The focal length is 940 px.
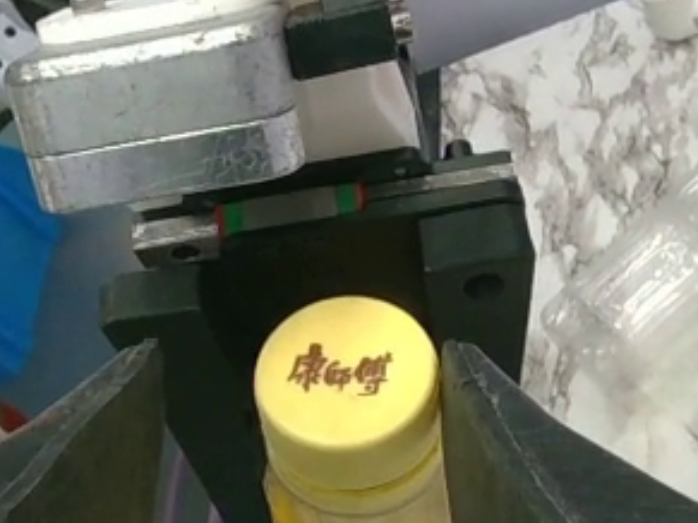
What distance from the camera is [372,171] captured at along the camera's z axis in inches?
7.36

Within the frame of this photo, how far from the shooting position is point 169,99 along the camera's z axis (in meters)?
0.133

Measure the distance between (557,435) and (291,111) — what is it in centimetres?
6.2

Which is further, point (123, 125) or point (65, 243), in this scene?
point (65, 243)

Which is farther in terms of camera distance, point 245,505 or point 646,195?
point 646,195

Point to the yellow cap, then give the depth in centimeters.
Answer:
[346, 373], 14.5 centimeters

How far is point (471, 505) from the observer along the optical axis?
0.358 ft

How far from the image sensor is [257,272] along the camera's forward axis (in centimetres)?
19.1

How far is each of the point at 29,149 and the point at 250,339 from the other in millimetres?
81

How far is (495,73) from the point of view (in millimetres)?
743

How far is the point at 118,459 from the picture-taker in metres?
0.118

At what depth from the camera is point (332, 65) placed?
0.141 meters

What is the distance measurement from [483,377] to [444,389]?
0.054 ft

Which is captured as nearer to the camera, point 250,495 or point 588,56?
point 250,495

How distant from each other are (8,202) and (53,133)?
0.792 m

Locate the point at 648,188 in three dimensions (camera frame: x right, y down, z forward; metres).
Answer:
(0.191, -0.047, 0.600)

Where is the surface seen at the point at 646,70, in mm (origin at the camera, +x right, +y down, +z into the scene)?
(209, -134, 660)

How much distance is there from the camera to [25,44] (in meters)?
0.492
